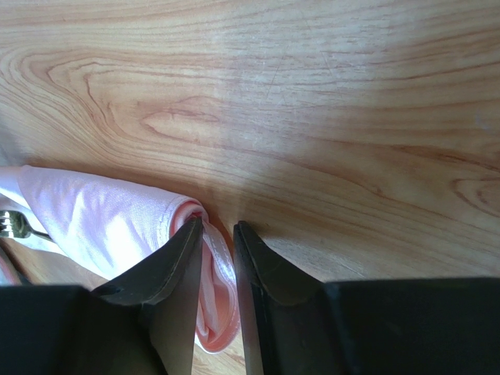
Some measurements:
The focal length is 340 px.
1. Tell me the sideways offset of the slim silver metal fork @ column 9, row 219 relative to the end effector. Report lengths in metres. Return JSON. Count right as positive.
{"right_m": -0.178}
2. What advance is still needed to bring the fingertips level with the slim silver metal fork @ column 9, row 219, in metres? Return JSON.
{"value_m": 0.075}
